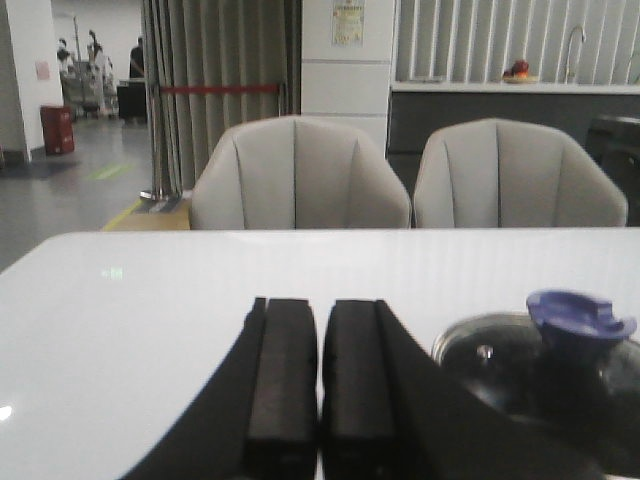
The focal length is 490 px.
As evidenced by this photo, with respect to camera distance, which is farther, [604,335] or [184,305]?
[184,305]

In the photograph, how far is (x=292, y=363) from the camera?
9.1 cm

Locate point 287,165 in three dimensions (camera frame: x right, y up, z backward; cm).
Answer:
(-7.9, 12.4, -115.6)

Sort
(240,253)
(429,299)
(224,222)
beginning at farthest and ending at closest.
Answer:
1. (224,222)
2. (240,253)
3. (429,299)

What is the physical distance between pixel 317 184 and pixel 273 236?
0.336 meters

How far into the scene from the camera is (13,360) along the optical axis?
48.5 cm

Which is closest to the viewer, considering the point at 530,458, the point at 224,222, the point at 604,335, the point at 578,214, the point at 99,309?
the point at 530,458

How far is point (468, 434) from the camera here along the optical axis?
0.071 meters

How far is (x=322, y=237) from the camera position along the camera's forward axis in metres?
0.845

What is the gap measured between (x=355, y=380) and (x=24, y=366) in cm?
49.8

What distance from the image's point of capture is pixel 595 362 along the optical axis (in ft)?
0.937

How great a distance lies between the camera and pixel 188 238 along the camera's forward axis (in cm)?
80.9

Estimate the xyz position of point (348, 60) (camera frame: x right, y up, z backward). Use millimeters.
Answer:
(174, 994, -3105)

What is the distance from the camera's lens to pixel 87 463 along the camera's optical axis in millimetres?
363

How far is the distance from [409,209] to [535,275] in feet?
1.311

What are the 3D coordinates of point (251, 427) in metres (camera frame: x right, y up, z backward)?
(-0.010, -0.032, -0.075)

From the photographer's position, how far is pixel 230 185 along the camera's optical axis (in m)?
1.076

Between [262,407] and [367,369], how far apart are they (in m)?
0.023

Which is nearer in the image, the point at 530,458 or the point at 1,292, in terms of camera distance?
the point at 530,458

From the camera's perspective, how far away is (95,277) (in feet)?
2.166

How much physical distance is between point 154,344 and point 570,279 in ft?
1.835

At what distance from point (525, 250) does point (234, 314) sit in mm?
494
